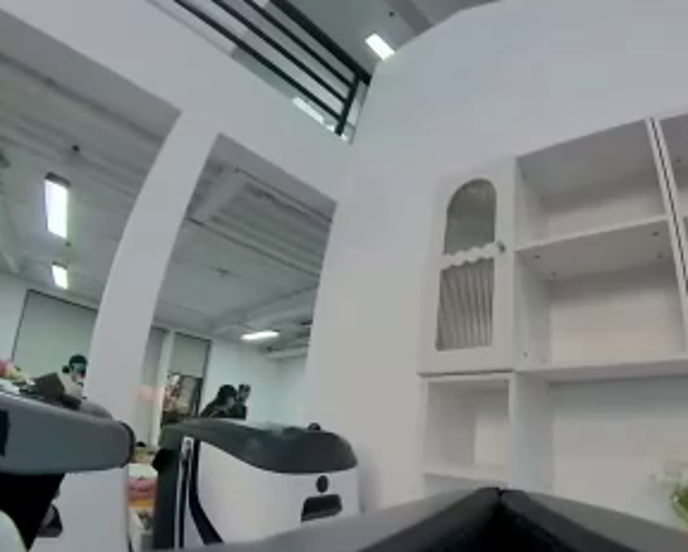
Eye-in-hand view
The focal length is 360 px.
Q: Estimate depth: the point at (232,292). Report lengths in metres.
A: 5.17
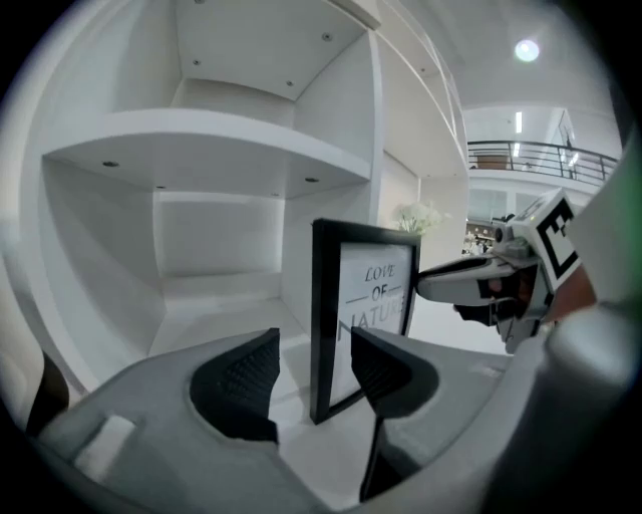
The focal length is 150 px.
Q: Estimate depth: the point at (433,232). Report lengths in metres.
A: 0.63
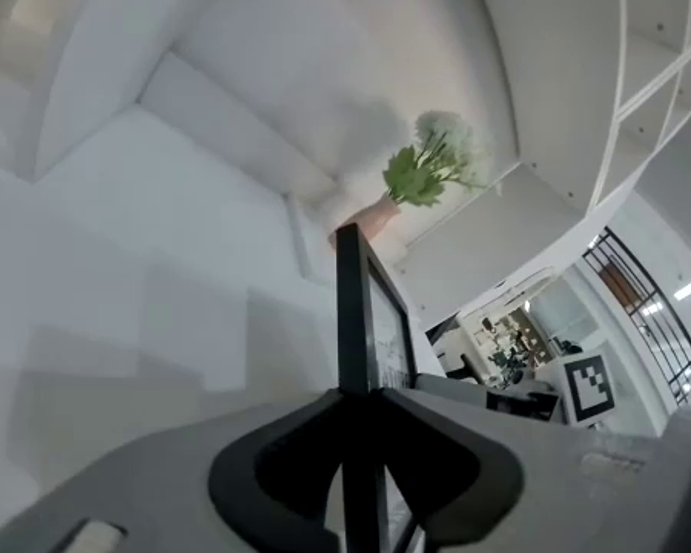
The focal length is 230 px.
Q: Estimate depth: the point at (446,412). Report lengths in metres.
A: 0.08
